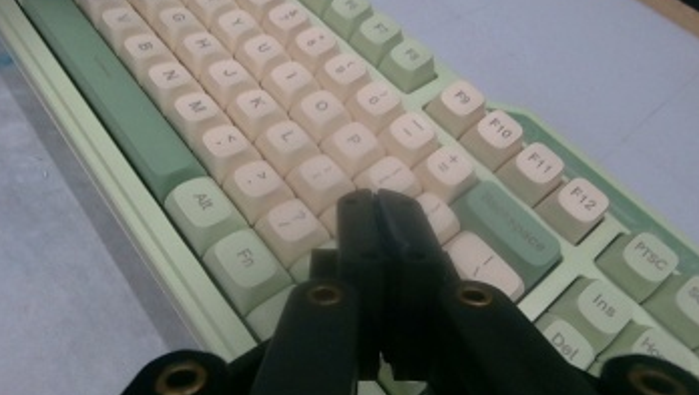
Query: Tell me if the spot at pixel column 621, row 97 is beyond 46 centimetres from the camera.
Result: No.
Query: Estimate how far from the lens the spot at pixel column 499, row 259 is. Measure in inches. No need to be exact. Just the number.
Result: 5
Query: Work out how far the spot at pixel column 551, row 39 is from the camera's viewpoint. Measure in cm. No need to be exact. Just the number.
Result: 28
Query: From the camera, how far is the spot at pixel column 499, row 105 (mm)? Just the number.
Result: 182
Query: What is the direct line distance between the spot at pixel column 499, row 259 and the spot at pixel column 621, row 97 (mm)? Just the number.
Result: 183
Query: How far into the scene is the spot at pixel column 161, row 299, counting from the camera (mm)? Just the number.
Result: 141
